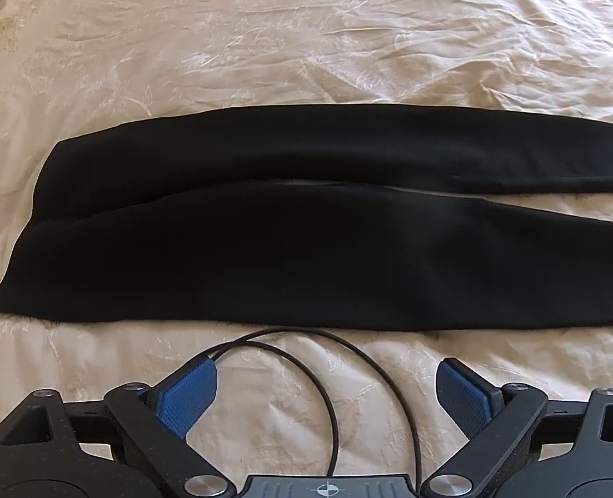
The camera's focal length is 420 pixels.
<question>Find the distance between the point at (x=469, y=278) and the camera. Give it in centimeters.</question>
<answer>32.3</answer>
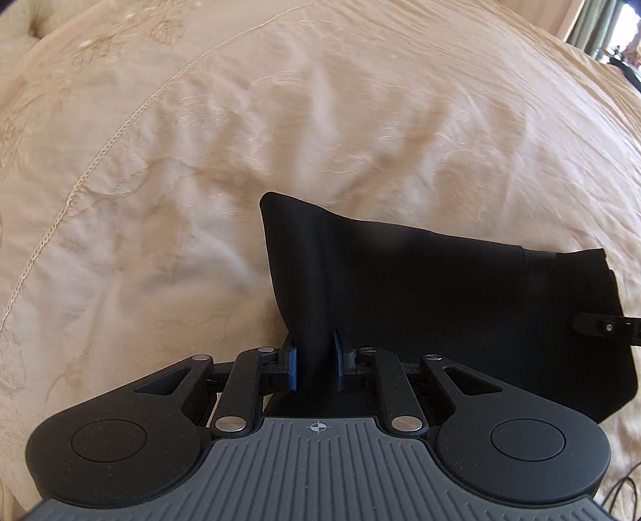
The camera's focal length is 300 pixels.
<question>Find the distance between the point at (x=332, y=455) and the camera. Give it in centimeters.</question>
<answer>5.2</answer>
